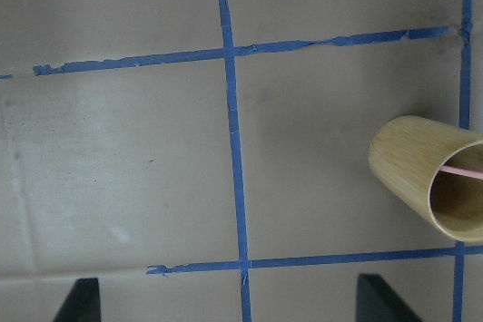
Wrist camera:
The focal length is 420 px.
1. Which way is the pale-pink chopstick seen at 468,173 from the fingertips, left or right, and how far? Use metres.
right: 0.220 metres
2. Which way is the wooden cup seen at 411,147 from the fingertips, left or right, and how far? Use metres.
right: 0.179 metres
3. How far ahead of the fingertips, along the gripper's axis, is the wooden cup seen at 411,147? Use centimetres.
21.2 centimetres
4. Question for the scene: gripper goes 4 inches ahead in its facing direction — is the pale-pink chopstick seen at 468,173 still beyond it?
yes
